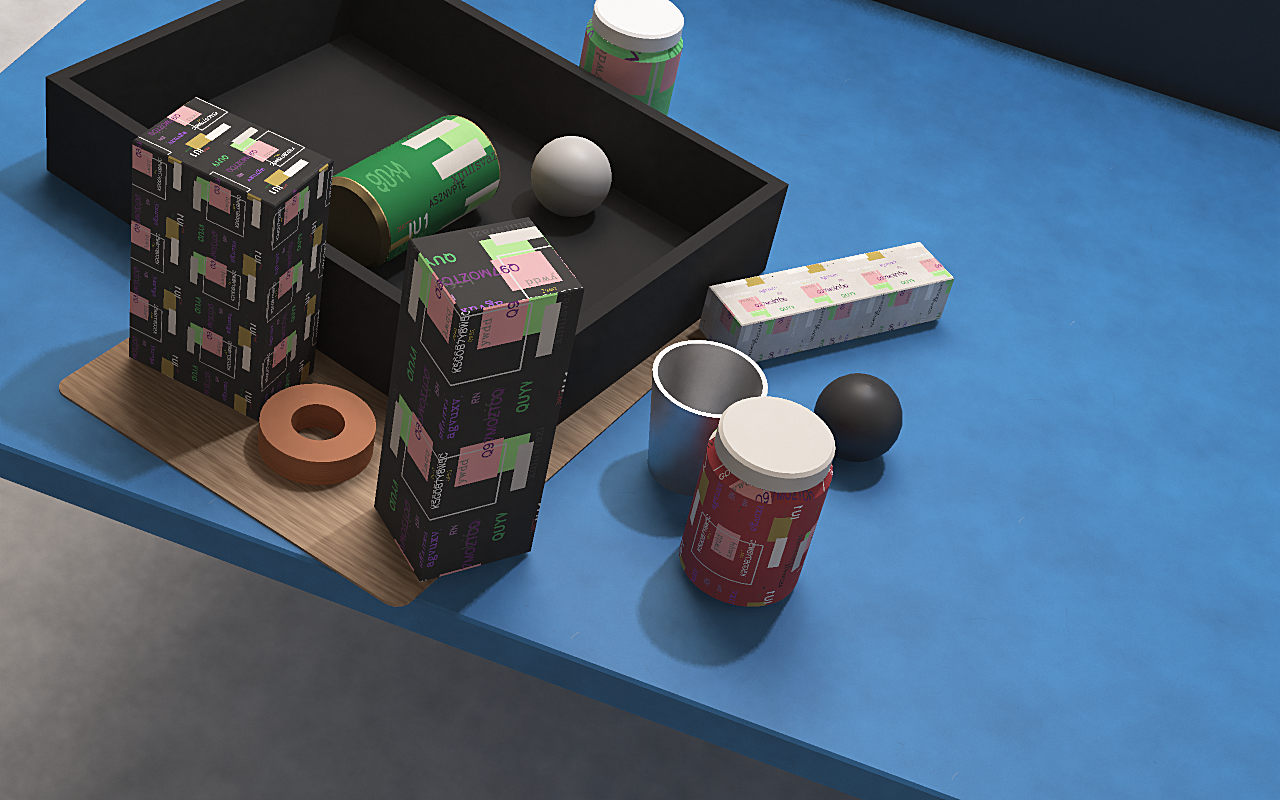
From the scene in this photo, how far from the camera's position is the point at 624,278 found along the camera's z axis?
4.570 feet

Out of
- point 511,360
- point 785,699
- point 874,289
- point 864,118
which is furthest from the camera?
point 864,118

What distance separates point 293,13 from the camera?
1.492 meters

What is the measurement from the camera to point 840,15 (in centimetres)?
173.2

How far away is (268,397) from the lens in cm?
122.2

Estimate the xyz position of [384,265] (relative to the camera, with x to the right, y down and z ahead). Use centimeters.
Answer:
(-17.2, -9.0, 135.6)

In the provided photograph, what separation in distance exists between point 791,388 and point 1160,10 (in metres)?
0.574

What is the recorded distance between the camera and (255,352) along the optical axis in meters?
1.192

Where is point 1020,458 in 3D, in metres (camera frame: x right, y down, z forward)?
(0.251, 0.039, 1.332)

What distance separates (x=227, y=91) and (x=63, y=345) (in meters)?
0.302

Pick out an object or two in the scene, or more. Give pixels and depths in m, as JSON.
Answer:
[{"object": "can", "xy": [411, 190], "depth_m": 1.327}, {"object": "ball", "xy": [571, 176], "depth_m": 1.395}]

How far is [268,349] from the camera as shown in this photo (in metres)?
1.192

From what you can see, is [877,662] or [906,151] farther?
[906,151]

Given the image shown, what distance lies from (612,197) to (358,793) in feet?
2.150

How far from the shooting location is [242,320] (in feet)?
3.879

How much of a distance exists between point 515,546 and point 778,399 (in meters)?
0.175

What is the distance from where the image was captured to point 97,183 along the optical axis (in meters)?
1.345

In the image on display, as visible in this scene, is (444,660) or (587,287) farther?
(444,660)
